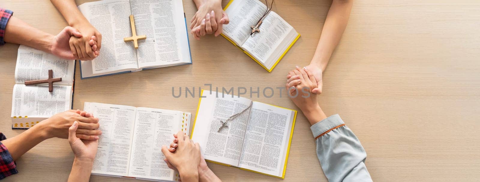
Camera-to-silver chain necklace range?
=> 41 inches.
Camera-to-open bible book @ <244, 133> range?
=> 41 inches.
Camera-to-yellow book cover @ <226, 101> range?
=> 41 inches.
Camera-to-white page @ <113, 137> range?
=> 40 inches.
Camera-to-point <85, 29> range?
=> 39 inches.
